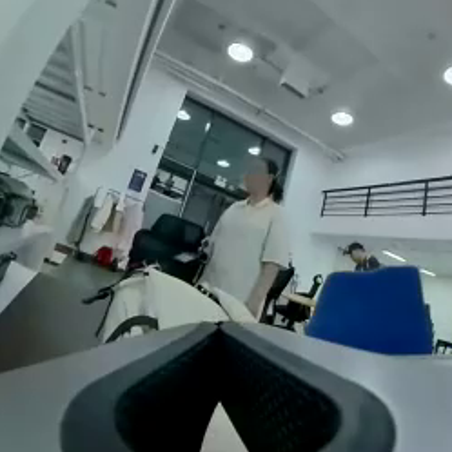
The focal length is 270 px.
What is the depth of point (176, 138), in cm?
642.8
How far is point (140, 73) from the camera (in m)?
3.037
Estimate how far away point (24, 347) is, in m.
0.332
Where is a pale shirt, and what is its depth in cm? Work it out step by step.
Pixel: (247, 240)
Edges: (214, 229), (287, 266)
Apparent size = √((287 - 214)² + (266 - 229)²) = 82 px
Real size ≈ 47.4 cm
Depth = focal length · real size / apparent size = 270 · 47.4 / 82 = 156.1 cm
